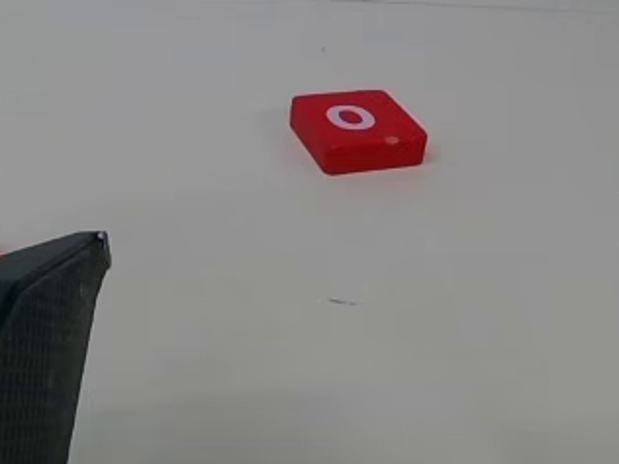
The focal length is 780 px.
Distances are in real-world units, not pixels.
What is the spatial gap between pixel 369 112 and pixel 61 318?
16.8 centimetres

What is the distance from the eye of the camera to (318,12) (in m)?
0.33

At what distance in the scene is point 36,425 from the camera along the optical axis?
76mm

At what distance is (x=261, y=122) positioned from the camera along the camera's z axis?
247 mm

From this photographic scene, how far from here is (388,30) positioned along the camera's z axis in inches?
12.75

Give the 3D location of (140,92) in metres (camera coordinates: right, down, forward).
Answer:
(-0.056, -0.046, 0.252)

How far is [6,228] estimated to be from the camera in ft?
0.61

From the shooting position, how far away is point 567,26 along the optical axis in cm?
36.0

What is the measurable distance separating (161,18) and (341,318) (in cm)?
17.6

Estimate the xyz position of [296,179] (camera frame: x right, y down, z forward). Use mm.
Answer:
(-4, -15, 224)

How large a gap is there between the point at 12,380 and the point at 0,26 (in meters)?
0.24

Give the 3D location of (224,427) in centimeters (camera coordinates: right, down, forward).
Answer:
(-1.6, 3.6, 14.4)

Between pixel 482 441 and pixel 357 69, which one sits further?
pixel 357 69

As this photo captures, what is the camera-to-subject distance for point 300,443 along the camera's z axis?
0.14 m

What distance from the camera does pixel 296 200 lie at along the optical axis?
21.5cm

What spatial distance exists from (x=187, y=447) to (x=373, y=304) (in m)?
0.06

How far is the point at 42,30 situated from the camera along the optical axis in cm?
28.0

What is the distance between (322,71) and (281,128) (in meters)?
0.05
